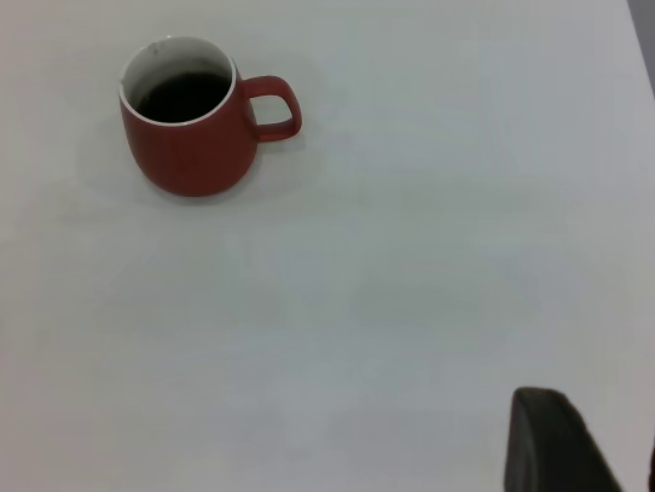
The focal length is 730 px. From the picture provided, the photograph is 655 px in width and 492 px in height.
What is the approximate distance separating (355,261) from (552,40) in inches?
11.51

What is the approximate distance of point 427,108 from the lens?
626 mm

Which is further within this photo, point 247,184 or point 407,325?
point 247,184

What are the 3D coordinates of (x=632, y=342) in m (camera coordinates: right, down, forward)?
(0.214, 0.068, 0.525)

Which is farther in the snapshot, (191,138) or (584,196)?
(584,196)

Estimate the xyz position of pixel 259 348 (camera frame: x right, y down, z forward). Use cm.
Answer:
(-4.8, 7.2, 51.5)

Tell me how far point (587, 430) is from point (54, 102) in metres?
0.485

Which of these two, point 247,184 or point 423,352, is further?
point 247,184

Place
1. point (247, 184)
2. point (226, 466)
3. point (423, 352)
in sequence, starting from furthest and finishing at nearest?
point (247, 184)
point (423, 352)
point (226, 466)

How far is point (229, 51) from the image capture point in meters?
0.653

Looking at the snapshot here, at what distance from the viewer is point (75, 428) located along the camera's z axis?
0.485m

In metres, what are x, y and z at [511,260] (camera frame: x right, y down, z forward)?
(0.138, 0.011, 0.555)

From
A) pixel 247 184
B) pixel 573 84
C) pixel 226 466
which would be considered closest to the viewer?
pixel 226 466

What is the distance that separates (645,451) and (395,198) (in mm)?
247

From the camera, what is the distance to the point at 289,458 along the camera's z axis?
47.9 centimetres

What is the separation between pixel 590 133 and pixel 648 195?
0.230 feet

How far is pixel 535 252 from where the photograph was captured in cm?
55.9

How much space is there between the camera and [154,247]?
553 millimetres

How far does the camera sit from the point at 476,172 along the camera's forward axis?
594mm

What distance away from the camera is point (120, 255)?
54.9 cm

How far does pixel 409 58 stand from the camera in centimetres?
65.4

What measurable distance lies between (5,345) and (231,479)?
18.5 centimetres

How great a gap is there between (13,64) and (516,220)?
1.459 feet
